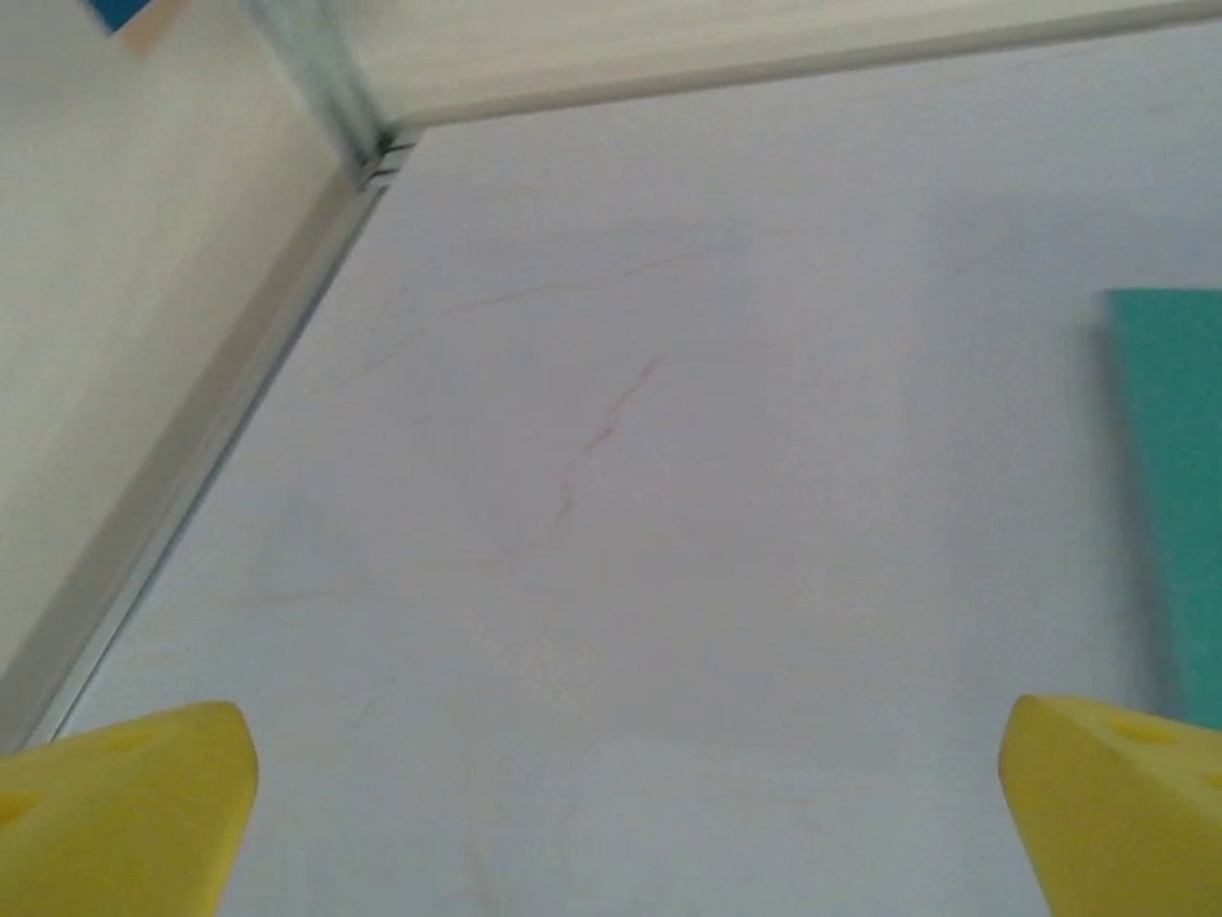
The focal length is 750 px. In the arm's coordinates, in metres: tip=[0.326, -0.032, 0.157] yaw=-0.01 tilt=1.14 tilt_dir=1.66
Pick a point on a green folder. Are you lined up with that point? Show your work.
Green folder: pixel (1177, 499)
Going straight down, the gripper lands at: (737, 907)
Offset right in the image ~ 0.150 m
Offset up in the image ~ 0.105 m
Image right, in the arm's axes = (cos(yaw), sin(yaw)) = (cos(-0.01), sin(-0.01)) = (1.000, -0.010)
Image up, in the arm's axes = (-sin(yaw), cos(yaw)) = (0.010, 1.000)
Move = offset right * image right + offset up * image up = 0.150 * (1.000, -0.010) + 0.105 * (0.010, 1.000) = (0.151, 0.103) m
Goal = tip + move = (0.326, -0.032) + (0.151, 0.103) = (0.477, 0.071) m
Length of the move = sqrt(0.151**2 + 0.103**2) = 0.183 m
Lined up (within 0.02 m)? 0.183 >= 0.02, so no
